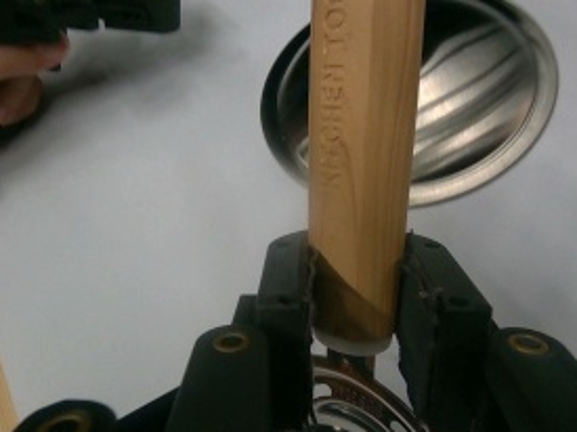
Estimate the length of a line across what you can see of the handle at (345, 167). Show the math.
True size ≈ 2.0 cm
Edge pixels: (309, 165), (410, 173)
Size in pixels = √((410 - 309)² + (173 - 165)²) = 101 px
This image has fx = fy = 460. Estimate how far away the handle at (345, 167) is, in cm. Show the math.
Distance from the camera = focal length × true size / size in pixels = 460 × 2.0 / 101 = 9.1 cm
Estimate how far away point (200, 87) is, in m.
0.273
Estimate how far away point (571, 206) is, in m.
0.188
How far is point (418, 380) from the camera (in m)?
0.083
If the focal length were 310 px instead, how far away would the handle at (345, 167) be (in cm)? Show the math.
Distance from the camera = focal length × true size / size in pixels = 310 × 2.0 / 101 = 6.1 cm
